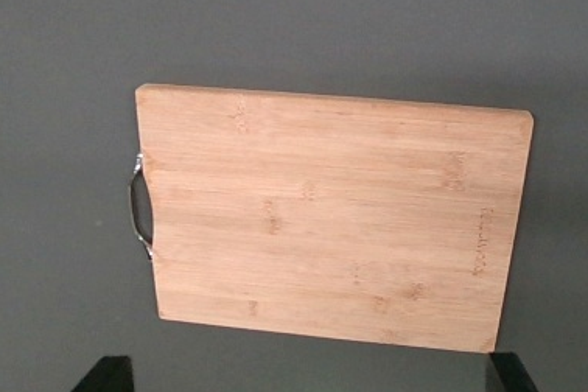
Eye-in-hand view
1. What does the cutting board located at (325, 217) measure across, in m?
about 0.323 meters
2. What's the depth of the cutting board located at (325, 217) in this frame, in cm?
about 53.4 centimeters
